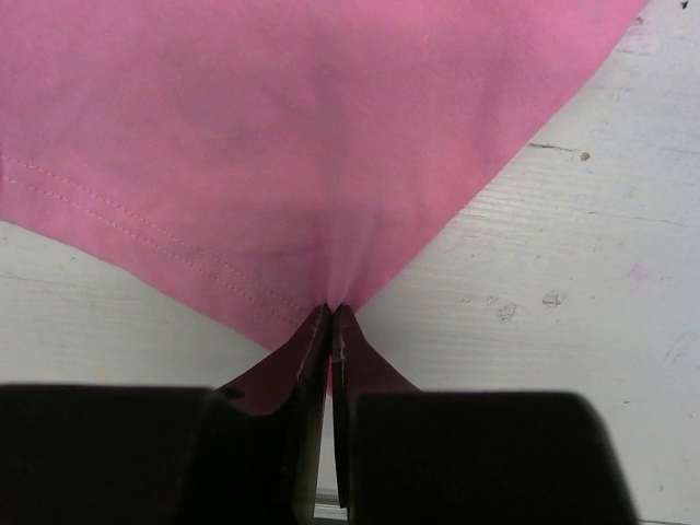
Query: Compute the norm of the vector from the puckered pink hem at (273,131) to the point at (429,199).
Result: 5.0 cm
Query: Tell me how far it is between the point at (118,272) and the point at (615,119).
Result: 16.0 cm
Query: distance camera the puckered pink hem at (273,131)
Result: 12.4 cm
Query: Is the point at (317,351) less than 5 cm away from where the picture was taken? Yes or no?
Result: no
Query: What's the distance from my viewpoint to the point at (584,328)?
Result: 14.8 cm
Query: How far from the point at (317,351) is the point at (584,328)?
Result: 9.9 cm
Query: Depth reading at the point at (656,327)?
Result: 14.6 cm
